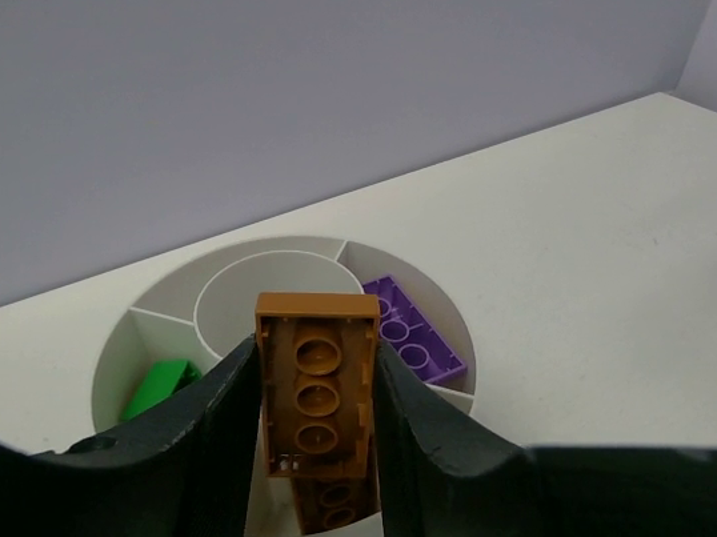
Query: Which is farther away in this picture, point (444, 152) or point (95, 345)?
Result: Point (444, 152).
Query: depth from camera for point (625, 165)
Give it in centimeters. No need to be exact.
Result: Roughly 50 cm.
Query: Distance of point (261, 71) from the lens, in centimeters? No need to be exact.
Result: Roughly 37 cm.
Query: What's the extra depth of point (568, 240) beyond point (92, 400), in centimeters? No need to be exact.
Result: Roughly 23 cm.
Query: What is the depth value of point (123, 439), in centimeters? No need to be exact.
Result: Roughly 8 cm.
